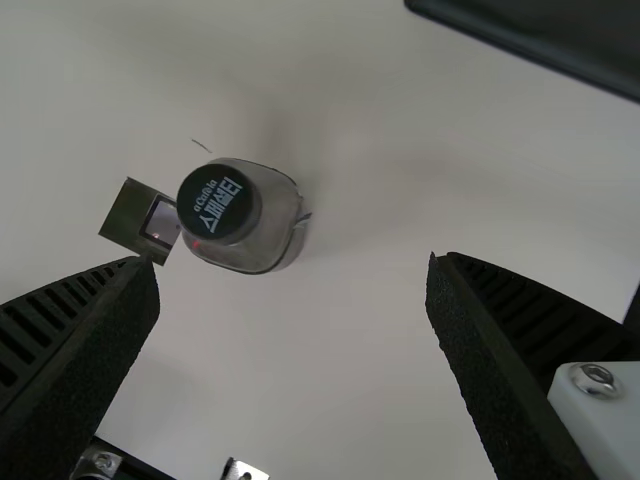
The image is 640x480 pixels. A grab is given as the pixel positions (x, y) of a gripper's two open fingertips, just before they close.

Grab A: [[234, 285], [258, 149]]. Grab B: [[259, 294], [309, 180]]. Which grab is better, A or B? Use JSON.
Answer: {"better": "A", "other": "slips"}

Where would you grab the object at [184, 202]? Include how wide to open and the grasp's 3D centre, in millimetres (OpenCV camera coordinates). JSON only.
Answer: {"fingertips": [[207, 270], [259, 158]], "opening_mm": 68, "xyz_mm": [-48, -14, 218]}

